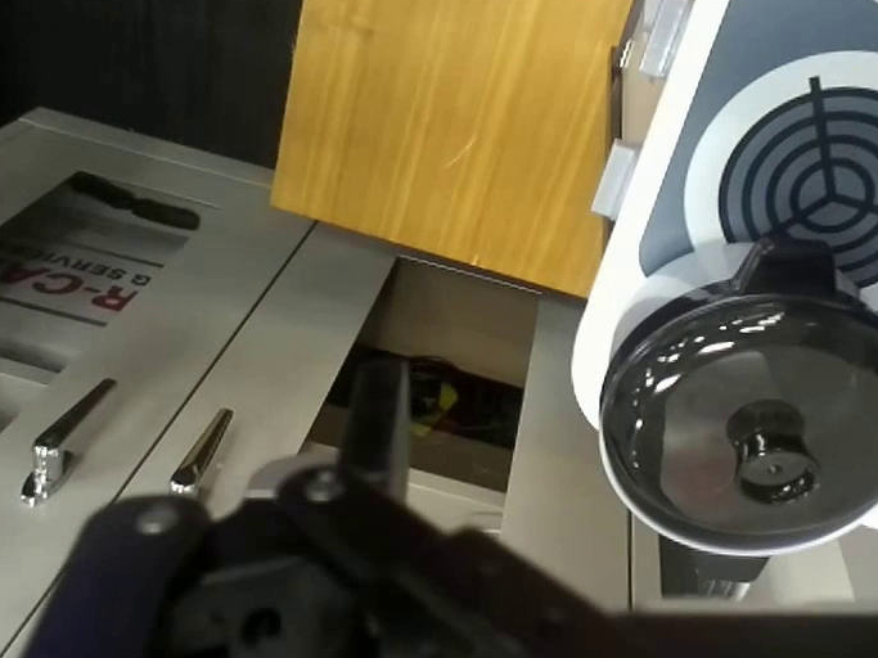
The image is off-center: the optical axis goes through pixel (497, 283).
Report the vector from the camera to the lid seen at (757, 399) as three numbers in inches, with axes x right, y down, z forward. (3.7, 1.6, 13.3)
